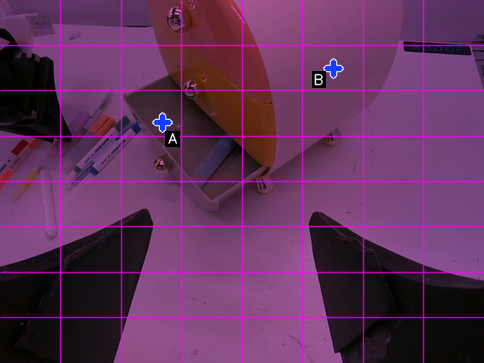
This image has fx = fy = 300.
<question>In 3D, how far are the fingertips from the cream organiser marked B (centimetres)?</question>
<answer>Around 18.1 cm</answer>
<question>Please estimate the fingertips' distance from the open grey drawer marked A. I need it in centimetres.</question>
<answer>Around 29.7 cm</answer>
